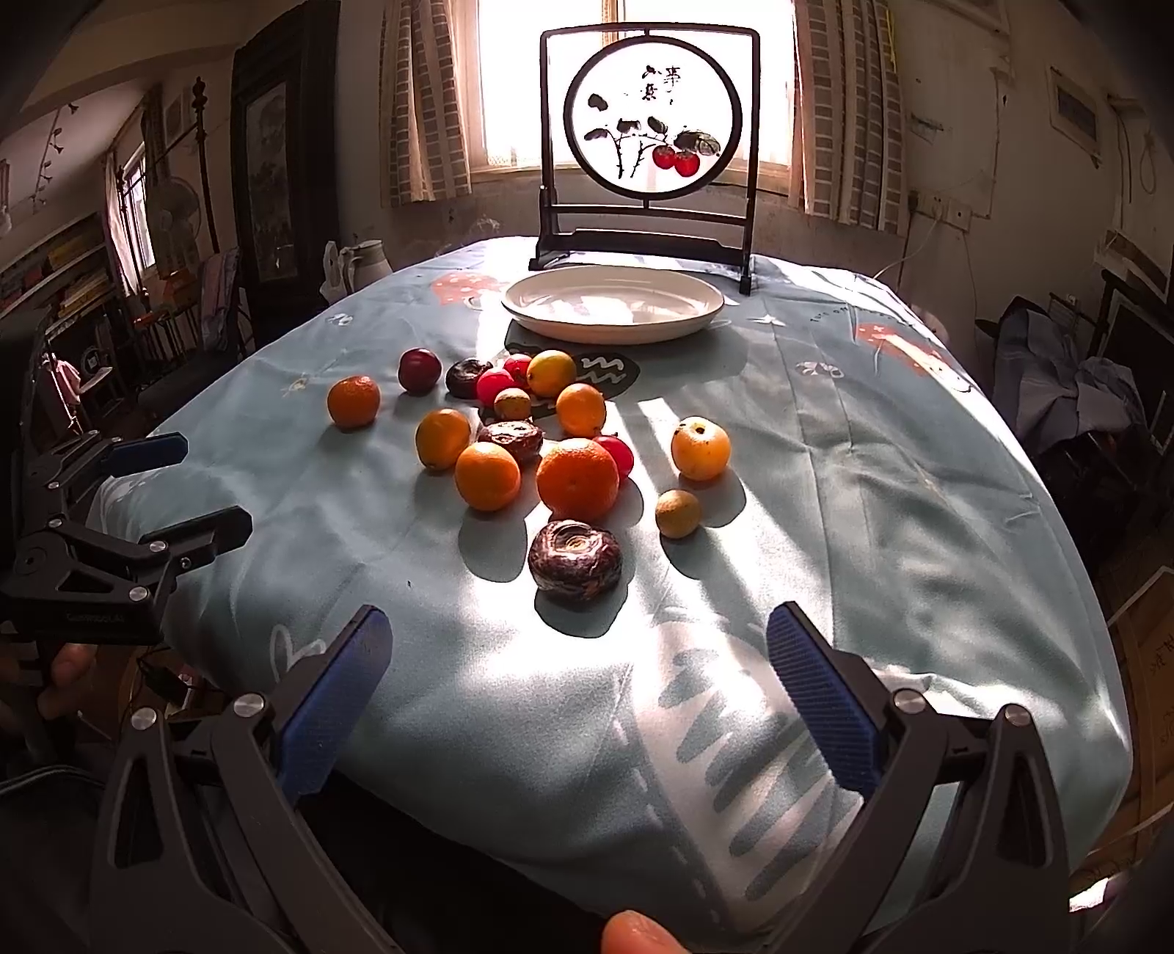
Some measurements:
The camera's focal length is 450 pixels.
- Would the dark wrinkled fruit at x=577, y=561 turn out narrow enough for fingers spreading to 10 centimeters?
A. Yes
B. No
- A.
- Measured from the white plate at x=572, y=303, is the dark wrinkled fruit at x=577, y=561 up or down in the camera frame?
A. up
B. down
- B.
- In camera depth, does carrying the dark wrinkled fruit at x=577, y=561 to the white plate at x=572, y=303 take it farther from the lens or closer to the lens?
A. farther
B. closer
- A.
